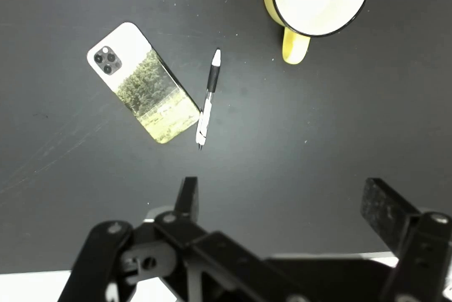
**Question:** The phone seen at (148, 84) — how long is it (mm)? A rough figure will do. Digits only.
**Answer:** 150

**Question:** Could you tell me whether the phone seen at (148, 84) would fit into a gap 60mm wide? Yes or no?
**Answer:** No.

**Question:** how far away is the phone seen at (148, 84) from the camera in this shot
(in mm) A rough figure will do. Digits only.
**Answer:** 395

